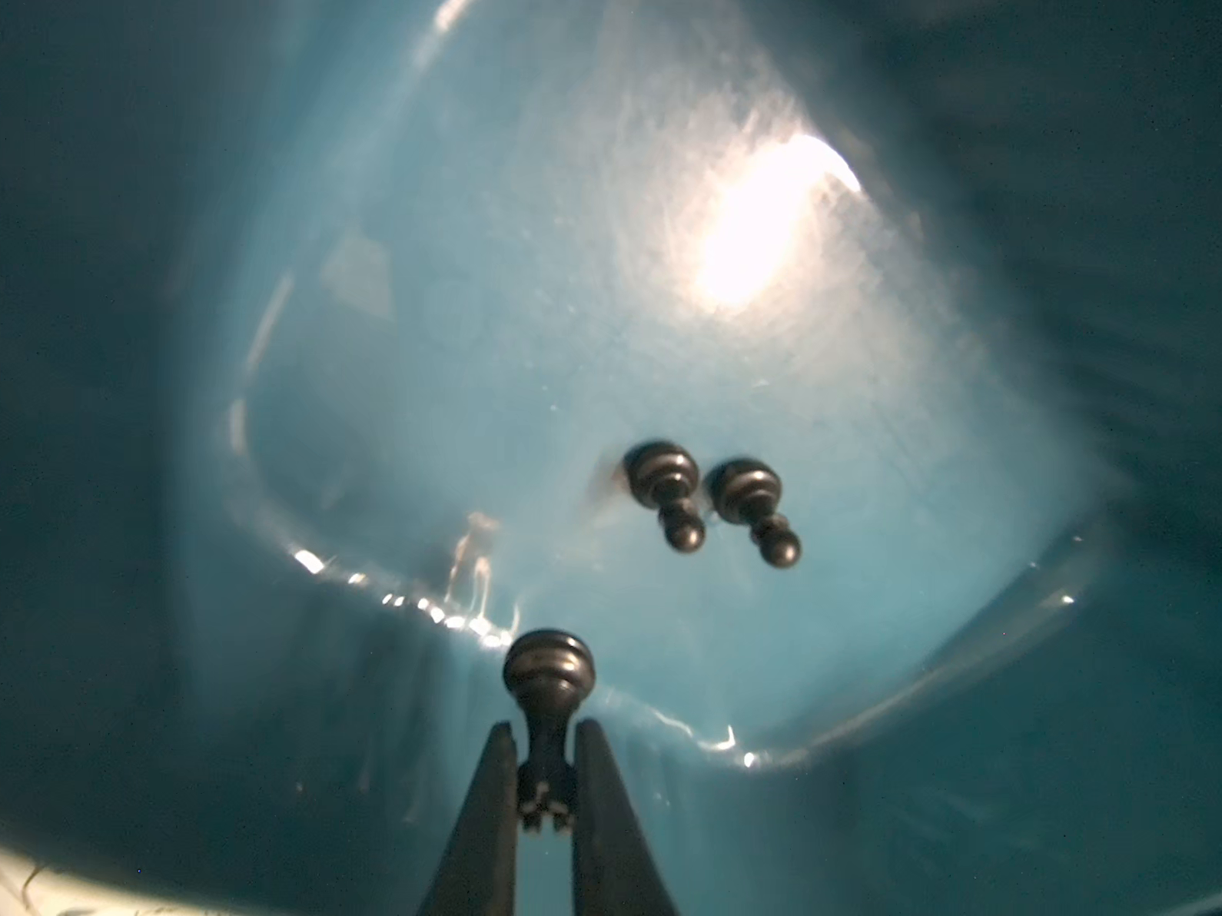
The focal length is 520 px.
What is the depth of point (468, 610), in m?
0.141
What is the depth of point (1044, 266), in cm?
9.0
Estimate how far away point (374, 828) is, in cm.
10.6
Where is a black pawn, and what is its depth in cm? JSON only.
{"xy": [662, 469], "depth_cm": 11.5}
